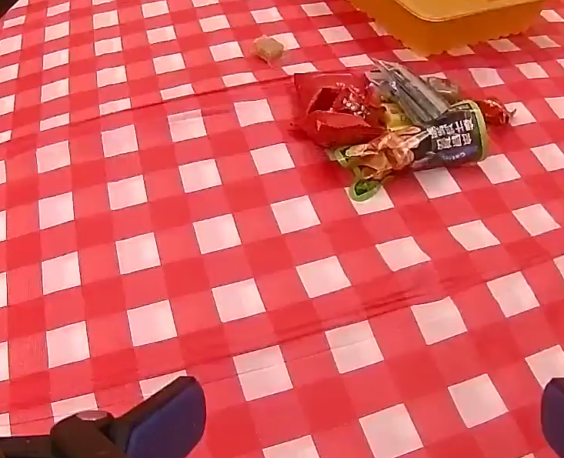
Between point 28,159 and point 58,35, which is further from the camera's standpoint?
point 58,35

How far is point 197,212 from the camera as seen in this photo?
0.400 m

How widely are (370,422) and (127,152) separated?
0.898 feet

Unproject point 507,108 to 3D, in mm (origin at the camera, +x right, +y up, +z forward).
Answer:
(197, 109, 474)

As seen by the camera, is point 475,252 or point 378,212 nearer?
point 475,252

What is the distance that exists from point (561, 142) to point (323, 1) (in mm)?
302

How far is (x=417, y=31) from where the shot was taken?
50.0 centimetres

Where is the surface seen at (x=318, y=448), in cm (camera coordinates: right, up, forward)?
(1.7, -11.7, 29.3)

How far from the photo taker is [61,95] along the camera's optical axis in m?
0.494

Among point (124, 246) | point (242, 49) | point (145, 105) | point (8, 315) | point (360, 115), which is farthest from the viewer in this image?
point (242, 49)

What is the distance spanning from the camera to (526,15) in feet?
1.746

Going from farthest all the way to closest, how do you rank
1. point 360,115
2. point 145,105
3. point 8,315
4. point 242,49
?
point 242,49, point 145,105, point 360,115, point 8,315

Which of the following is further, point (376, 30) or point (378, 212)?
point (376, 30)

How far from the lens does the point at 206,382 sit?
0.315 m

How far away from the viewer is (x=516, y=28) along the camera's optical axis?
0.551m

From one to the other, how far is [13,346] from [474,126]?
357 mm

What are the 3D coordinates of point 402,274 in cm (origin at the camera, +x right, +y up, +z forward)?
(7.6, -2.9, 35.7)

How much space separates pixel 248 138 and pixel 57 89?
20.3cm

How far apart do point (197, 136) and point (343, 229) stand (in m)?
0.145

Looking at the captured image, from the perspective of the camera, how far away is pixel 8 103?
1.610ft

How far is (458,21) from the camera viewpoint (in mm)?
495

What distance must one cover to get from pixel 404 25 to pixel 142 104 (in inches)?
9.91

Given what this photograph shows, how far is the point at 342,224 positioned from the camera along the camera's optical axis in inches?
15.43
